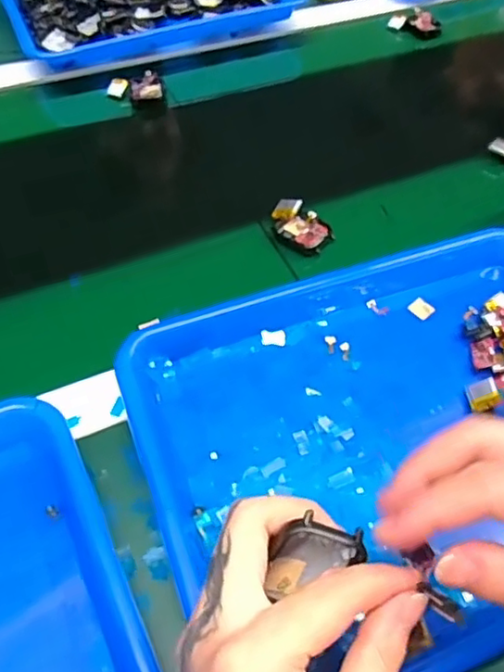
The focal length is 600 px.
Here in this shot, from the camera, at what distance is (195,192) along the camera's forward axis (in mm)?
1176

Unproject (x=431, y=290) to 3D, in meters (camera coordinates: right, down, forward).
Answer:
(0.138, -0.035, 0.452)

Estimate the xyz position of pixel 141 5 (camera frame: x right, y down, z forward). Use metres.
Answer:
(-0.129, -0.385, 0.682)

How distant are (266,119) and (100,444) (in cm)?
86.2

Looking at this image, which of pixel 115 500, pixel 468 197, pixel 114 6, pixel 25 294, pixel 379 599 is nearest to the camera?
pixel 379 599

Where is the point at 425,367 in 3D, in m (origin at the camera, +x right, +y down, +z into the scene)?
(0.122, 0.022, 0.415)

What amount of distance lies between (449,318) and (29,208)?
920 millimetres

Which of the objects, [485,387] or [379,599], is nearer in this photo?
[379,599]

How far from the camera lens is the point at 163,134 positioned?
109.0 cm

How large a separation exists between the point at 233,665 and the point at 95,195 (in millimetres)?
1086

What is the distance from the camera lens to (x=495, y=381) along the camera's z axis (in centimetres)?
39.1

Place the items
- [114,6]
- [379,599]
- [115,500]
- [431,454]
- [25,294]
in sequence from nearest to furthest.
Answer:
[379,599]
[431,454]
[115,500]
[114,6]
[25,294]

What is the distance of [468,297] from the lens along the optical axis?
45.0 centimetres

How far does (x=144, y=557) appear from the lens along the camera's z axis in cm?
34.5

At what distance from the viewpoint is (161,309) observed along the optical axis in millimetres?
1263

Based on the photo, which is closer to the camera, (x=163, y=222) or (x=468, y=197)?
(x=468, y=197)

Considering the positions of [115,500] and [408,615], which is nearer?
[408,615]

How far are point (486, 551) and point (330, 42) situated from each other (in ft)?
2.212

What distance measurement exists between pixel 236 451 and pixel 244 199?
0.873 metres

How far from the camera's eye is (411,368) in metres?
0.415

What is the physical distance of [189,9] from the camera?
679 mm

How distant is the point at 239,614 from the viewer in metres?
0.216

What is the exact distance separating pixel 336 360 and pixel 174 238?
33.91 inches
